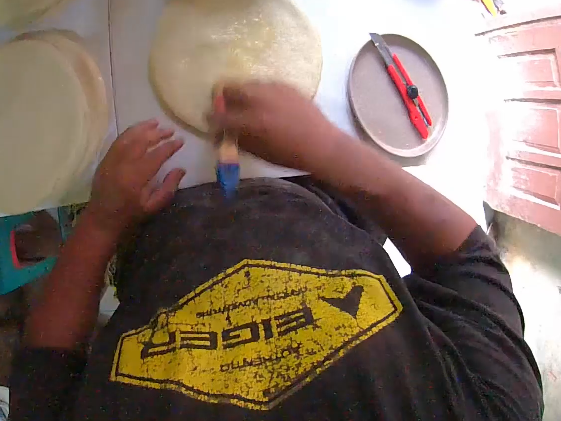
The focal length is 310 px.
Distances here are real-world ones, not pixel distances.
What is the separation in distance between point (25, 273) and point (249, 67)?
406mm

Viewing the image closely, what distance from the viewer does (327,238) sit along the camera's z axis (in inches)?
11.55

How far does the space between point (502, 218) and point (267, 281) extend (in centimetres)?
166.5

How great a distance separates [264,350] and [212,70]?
1.060ft

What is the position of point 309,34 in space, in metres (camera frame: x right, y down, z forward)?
(0.050, -0.245, 0.376)

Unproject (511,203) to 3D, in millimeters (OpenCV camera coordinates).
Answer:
(1096, -43, 1124)

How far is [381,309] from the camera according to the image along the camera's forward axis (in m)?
0.23

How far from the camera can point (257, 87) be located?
11.47 inches

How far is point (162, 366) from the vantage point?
0.18m

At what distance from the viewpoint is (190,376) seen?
0.18 meters

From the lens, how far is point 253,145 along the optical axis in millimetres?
308

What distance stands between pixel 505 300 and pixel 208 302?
0.918 ft

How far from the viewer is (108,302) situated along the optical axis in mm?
287

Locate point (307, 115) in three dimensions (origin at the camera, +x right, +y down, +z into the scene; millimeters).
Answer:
(30, -95, 298)

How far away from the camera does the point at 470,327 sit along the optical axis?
0.712ft

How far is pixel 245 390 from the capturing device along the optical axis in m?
0.18
